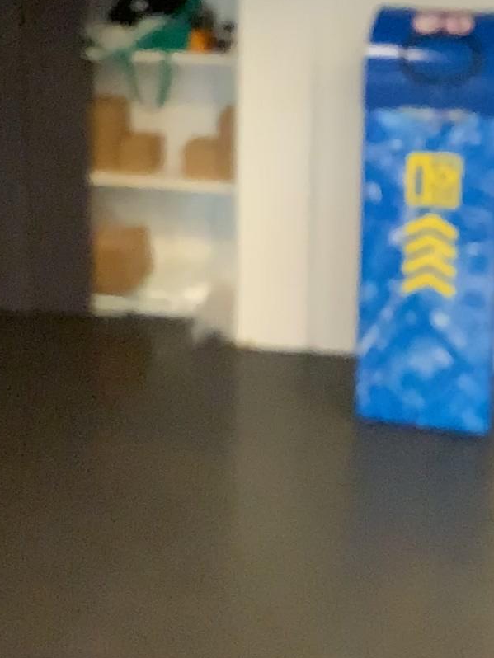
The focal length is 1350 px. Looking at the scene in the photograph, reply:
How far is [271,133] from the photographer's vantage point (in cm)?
389

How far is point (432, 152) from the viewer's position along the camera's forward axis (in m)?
3.27

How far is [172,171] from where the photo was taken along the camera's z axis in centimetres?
429

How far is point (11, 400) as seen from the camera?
12.2ft

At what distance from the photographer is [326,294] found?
4005mm

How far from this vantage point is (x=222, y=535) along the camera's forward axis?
9.86 feet

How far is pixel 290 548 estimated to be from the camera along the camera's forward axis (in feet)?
9.69
